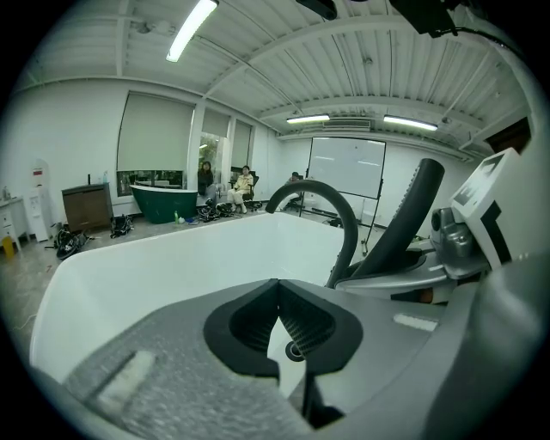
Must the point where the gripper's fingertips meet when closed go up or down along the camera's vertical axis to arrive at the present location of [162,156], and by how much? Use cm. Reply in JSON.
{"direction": "up", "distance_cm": 131.2}

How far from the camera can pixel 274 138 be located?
4.179 m

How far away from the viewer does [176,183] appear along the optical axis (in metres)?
2.493

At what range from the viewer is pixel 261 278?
1014 mm

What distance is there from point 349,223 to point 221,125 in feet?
12.383

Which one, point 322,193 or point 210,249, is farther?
point 210,249

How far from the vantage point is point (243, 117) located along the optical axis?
305.5 centimetres

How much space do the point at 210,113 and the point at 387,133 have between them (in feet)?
15.530

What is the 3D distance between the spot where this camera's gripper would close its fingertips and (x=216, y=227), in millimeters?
715

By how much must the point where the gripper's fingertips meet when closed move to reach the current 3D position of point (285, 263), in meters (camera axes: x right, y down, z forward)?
(0.064, 0.342, 0.977)

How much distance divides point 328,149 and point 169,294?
7.998 feet

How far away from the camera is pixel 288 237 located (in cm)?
110.7

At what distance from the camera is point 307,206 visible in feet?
12.446

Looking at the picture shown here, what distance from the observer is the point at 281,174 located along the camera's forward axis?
15.621 ft

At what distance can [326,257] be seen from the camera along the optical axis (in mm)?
915

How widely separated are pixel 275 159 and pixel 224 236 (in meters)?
4.349

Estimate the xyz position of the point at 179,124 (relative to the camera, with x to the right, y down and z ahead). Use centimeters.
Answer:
(-210.2, -200.6, 203.6)

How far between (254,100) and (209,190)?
8.001 feet

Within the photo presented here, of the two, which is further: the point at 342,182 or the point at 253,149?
the point at 253,149

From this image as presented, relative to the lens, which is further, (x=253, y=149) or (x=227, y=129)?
(x=253, y=149)

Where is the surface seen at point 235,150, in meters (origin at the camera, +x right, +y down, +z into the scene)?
(-1.179, -1.866, 3.309)

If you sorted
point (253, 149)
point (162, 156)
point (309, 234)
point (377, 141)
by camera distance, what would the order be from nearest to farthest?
1. point (309, 234)
2. point (377, 141)
3. point (162, 156)
4. point (253, 149)

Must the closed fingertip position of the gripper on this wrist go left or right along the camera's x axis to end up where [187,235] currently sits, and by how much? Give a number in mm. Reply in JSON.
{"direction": "left", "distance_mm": 467}

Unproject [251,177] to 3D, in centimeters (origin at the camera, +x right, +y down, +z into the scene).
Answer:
(-62.6, -97.0, 303.0)

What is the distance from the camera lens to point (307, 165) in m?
4.173

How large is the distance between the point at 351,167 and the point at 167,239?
87.55 inches

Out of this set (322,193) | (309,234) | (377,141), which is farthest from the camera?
(377,141)
